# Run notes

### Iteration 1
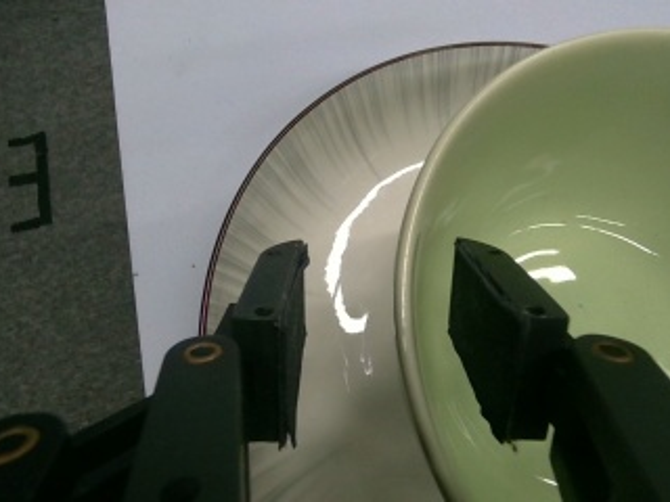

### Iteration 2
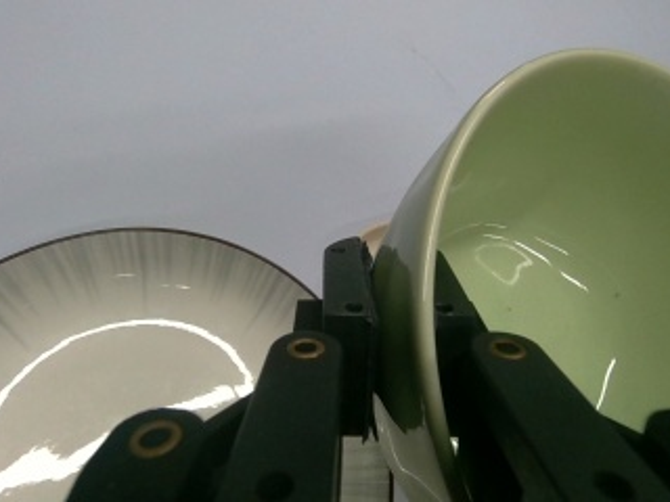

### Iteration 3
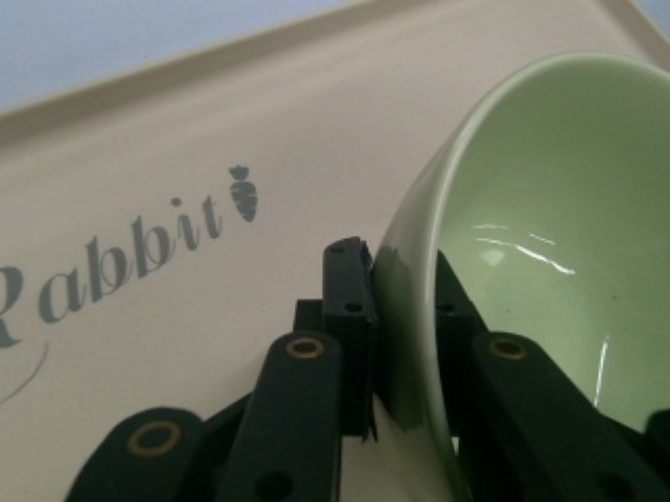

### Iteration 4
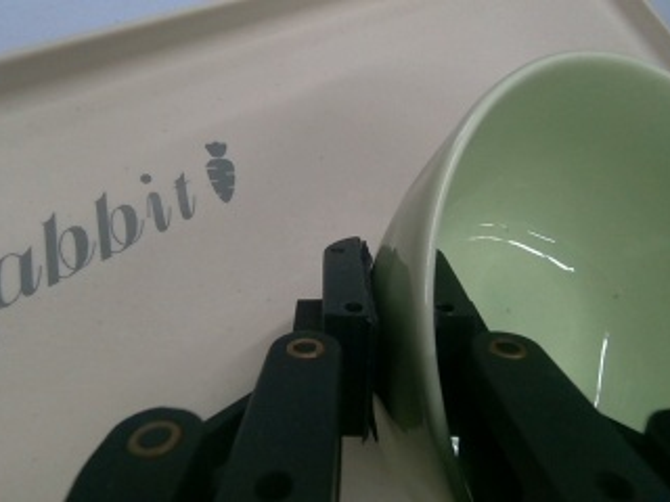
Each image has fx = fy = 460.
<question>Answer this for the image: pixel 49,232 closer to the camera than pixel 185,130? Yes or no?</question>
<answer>Yes</answer>
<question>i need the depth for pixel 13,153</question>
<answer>Its depth is about 0.118 meters.</answer>
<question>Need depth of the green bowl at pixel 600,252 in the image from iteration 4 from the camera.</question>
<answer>The depth is 0.128 meters.</answer>
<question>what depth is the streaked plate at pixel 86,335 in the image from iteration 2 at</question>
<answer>About 0.183 meters.</answer>
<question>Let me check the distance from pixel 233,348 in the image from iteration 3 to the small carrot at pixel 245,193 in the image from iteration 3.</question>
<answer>Best guess: 0.051 meters.</answer>
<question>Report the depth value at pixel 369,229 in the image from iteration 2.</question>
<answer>Approximately 0.243 meters.</answer>
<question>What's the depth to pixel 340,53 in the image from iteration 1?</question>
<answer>0.180 meters from the camera.</answer>
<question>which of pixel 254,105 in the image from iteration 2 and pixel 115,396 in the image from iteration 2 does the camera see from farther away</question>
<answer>The more distant is pixel 254,105 in the image from iteration 2.</answer>
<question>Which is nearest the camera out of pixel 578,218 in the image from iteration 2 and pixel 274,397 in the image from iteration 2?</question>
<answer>The nearer one is pixel 274,397 in the image from iteration 2.</answer>
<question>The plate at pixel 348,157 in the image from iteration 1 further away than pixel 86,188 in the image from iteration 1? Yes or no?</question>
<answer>No</answer>
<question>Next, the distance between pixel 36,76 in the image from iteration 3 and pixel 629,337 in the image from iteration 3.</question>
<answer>Approximately 0.197 meters.</answer>
